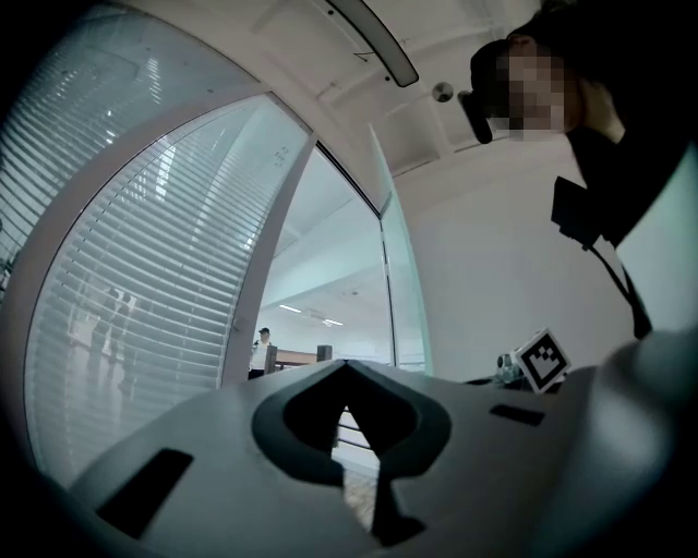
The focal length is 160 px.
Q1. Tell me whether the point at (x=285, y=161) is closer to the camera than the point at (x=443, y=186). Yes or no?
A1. yes

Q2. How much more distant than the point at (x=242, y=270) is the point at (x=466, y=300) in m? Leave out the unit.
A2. 0.68

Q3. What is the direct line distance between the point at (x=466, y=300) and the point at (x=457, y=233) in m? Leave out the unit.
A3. 0.59

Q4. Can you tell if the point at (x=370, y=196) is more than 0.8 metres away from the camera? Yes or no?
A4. yes

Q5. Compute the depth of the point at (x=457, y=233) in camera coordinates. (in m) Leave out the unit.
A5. 1.23

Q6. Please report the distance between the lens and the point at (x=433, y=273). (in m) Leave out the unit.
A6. 1.24

